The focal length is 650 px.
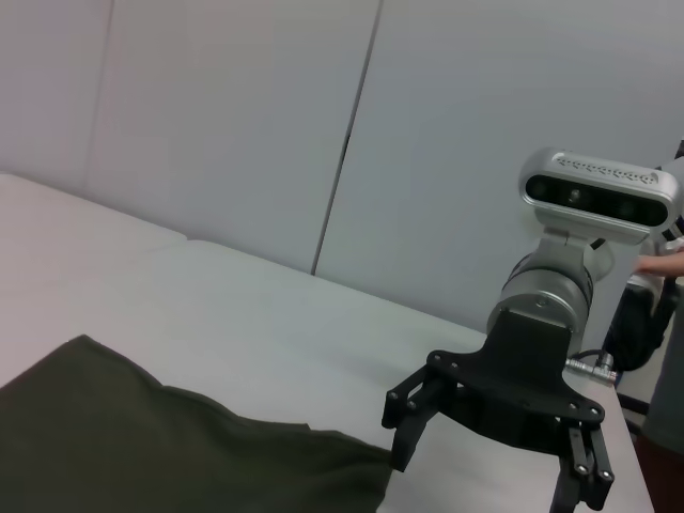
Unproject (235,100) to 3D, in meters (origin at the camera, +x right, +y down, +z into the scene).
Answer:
(-0.135, -0.218, 0.890)

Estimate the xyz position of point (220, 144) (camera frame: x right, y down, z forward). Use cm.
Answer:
(-15.9, -16.2, 90.8)

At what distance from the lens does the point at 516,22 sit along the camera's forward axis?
2.533ft

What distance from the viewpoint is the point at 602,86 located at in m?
0.761

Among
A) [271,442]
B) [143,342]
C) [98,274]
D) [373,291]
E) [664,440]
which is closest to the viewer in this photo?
[271,442]

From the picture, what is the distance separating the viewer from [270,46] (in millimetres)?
860

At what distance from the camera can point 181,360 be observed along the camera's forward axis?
55.3 centimetres

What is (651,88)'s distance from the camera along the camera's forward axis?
0.748 metres

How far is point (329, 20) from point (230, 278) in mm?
350

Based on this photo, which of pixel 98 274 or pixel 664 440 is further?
pixel 664 440

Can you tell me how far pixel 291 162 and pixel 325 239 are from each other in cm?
11.5

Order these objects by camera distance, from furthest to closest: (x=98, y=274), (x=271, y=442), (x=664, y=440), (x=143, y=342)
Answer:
(x=664, y=440) > (x=98, y=274) > (x=143, y=342) > (x=271, y=442)

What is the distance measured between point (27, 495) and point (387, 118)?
0.620 m

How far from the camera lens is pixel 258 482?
15.76 inches

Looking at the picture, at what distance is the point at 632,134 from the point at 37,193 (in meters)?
0.793

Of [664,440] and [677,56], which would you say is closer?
[677,56]

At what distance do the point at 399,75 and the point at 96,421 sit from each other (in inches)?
22.36

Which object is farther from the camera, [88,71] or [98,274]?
[88,71]

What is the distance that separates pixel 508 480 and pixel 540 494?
0.079 ft

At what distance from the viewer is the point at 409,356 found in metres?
0.698

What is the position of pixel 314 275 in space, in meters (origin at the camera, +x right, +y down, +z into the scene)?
(-0.028, 0.020, 0.902)

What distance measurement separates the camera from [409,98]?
824mm

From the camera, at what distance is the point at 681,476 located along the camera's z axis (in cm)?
119.1
